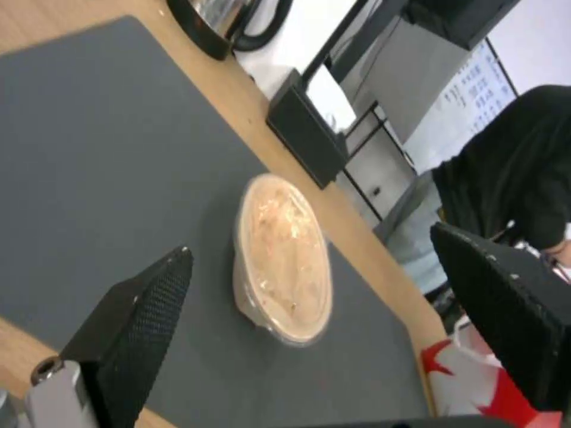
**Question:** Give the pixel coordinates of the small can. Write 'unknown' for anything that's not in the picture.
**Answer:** unknown

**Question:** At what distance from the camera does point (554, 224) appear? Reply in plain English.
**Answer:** Roughly 39.9 inches.

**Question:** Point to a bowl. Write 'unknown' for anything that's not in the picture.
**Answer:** (285, 255)

